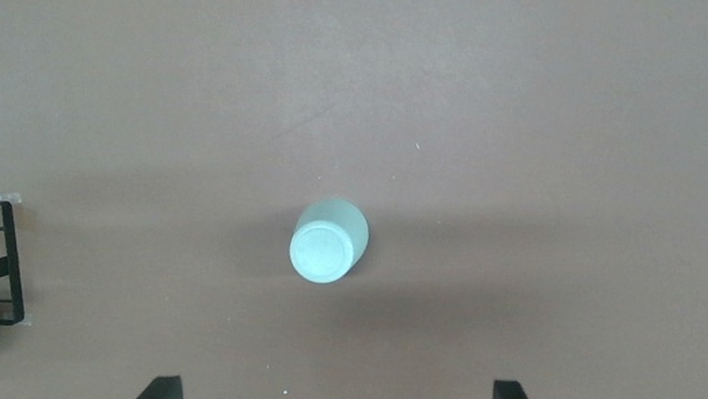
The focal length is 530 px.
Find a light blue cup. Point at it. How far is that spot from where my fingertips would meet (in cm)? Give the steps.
Where the fingertips would meet: pixel (343, 392), depth ≈ 16.4 cm
Light blue cup: pixel (330, 239), depth ≈ 45.7 cm
Forward = object depth - fingertip depth = 45.7 - 16.4 = 29.3 cm
Right of the fingertips ≈ -3.0 cm
Down from the fingertips ≈ -2.7 cm
Distance = sqrt(forward^2 + right^2 + down^2) = sqrt(29.3^2 + (-3.0)^2 + (-2.7)^2) = 29.6 cm
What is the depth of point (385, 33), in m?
0.514
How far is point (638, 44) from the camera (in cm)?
50.8
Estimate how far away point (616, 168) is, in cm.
52.5
